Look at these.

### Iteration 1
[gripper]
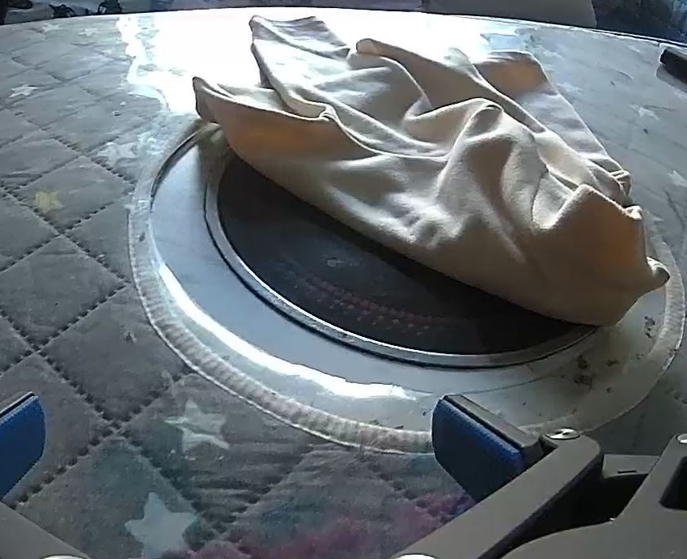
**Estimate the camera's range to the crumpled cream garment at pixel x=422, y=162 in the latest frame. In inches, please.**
Roughly 13.2 inches.


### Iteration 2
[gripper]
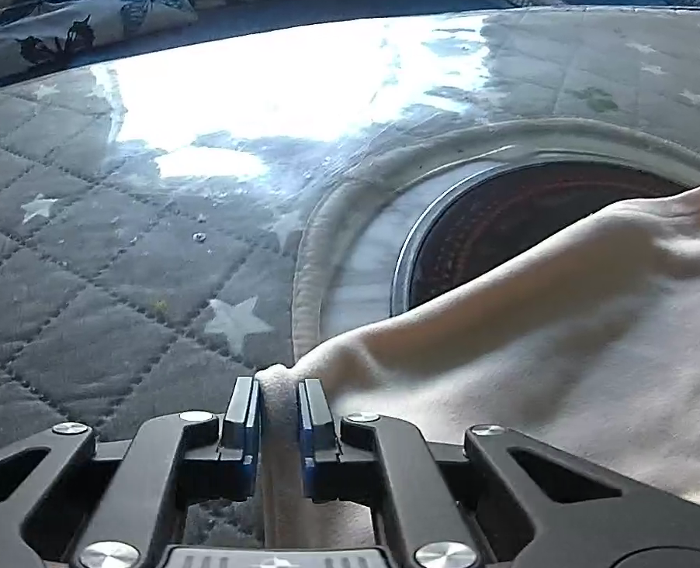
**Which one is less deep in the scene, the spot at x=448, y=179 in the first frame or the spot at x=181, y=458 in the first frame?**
The spot at x=181, y=458 in the first frame is nearer the lens.

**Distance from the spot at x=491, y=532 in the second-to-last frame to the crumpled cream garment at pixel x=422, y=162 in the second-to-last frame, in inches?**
I get 11.1 inches.

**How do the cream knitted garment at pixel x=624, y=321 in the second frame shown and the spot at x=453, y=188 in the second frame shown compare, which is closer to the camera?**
The cream knitted garment at pixel x=624, y=321 in the second frame shown is closest.

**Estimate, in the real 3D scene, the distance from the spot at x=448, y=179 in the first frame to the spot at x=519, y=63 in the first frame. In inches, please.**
Estimated: 8.4 inches.

